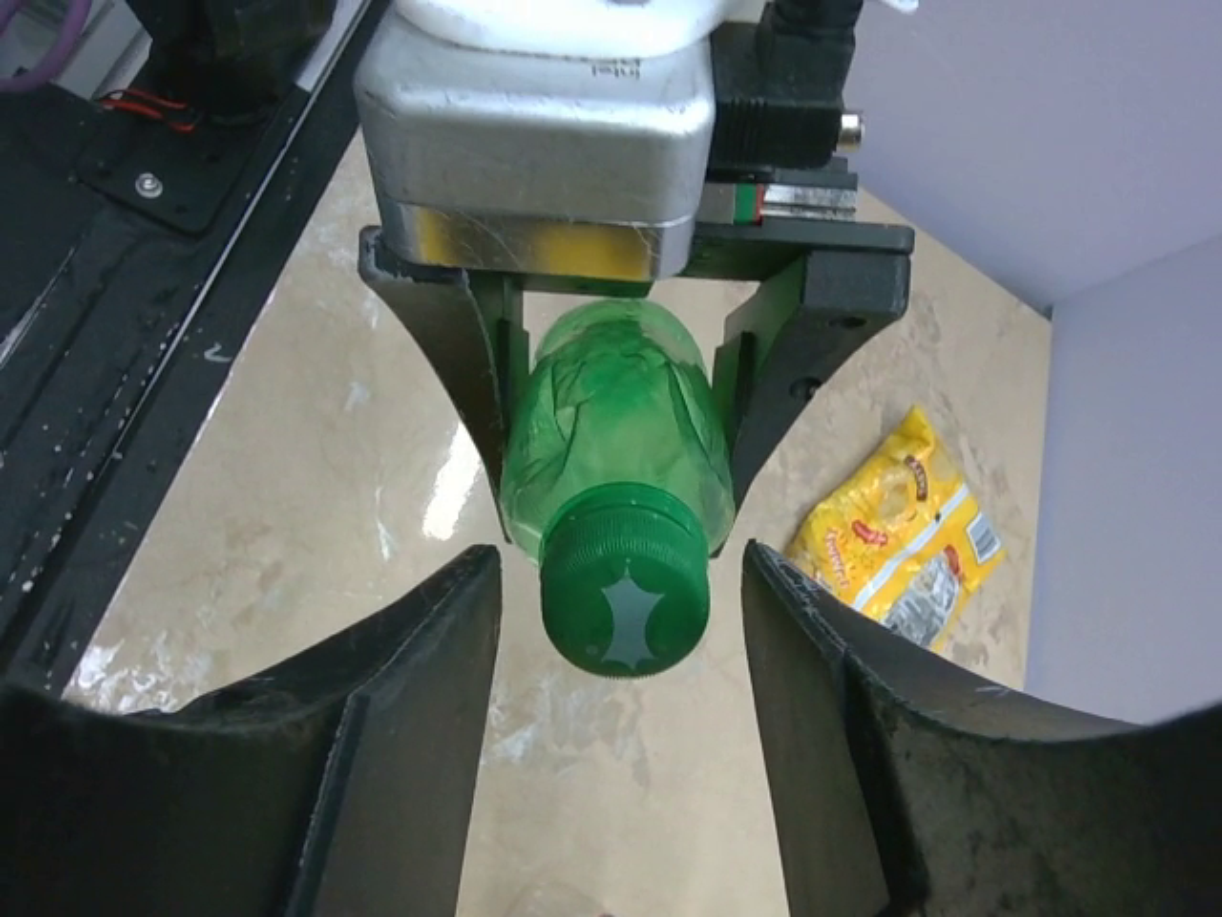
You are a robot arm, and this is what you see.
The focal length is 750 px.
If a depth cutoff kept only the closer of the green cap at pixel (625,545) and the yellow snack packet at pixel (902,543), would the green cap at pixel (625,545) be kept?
yes
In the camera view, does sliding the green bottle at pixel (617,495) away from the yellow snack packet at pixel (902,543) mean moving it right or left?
left
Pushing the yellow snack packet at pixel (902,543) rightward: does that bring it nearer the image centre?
no
